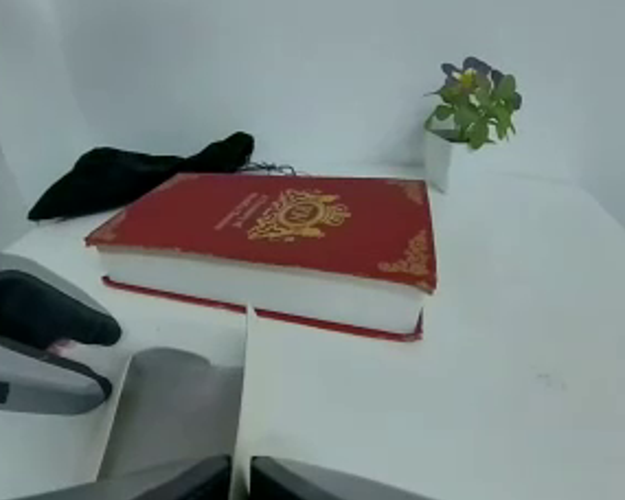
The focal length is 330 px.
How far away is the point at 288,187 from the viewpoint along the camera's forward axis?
323 millimetres

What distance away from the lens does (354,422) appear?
0.162m

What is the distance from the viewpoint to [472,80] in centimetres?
34.4

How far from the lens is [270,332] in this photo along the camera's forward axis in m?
0.219

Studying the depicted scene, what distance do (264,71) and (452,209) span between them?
1.044 feet

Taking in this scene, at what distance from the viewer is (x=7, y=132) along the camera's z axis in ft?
1.249

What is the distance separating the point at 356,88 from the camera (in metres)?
0.456

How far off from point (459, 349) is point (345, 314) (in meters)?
0.078

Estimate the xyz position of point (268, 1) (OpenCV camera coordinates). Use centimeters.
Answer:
(-4.6, -34.0, 40.6)

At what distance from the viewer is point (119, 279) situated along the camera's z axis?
0.256 m

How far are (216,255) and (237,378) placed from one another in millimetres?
82

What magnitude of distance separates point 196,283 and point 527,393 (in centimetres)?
23.2

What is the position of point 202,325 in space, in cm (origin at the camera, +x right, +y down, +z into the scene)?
(-7.8, 5.4, 22.4)

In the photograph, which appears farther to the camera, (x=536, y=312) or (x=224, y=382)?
(x=536, y=312)

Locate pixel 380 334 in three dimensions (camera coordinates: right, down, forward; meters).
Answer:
(0.046, 0.054, 0.214)

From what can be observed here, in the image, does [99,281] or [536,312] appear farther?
[99,281]

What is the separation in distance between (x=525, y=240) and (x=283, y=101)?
362 millimetres

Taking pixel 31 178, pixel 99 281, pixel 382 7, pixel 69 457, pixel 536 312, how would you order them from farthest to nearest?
pixel 31 178
pixel 382 7
pixel 99 281
pixel 536 312
pixel 69 457

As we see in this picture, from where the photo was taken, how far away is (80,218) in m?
0.399

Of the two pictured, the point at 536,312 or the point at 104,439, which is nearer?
the point at 104,439

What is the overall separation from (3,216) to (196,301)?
0.433 metres

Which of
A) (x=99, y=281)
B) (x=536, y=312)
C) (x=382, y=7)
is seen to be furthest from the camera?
(x=382, y=7)

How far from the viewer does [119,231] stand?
0.248 meters
